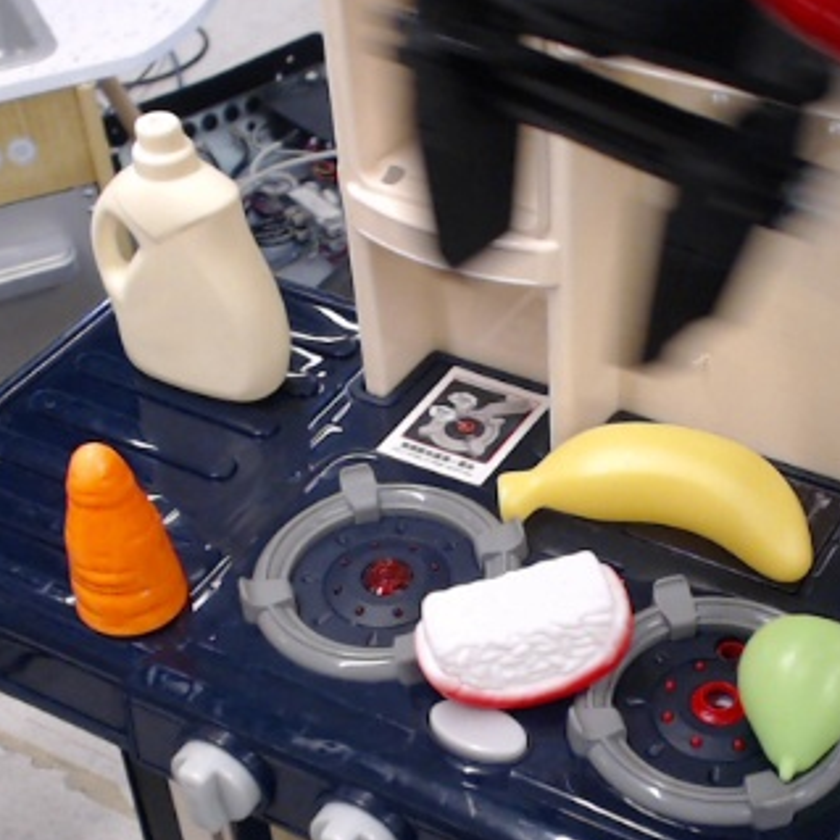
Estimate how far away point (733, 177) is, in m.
0.288
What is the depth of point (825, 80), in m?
0.283
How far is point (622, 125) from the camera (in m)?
0.307
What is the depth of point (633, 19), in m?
0.284
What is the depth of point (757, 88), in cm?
28.1
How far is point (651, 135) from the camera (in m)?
0.304
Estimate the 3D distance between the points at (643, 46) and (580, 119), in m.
0.029
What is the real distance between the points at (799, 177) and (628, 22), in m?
0.041
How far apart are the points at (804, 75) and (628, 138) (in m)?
0.040
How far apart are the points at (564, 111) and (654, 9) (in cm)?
3.4
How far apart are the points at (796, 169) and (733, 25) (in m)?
0.030
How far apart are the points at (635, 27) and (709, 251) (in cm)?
4.2
